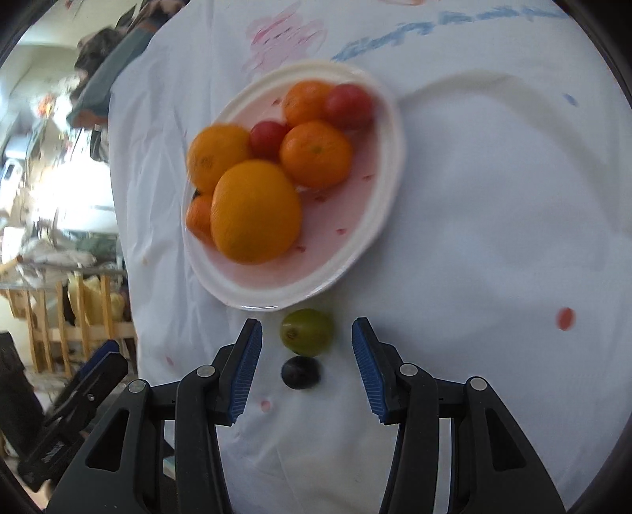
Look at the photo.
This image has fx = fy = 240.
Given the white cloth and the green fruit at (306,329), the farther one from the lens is the green fruit.
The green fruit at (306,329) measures three centimetres across.
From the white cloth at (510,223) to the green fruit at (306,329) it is twelve centimetres.
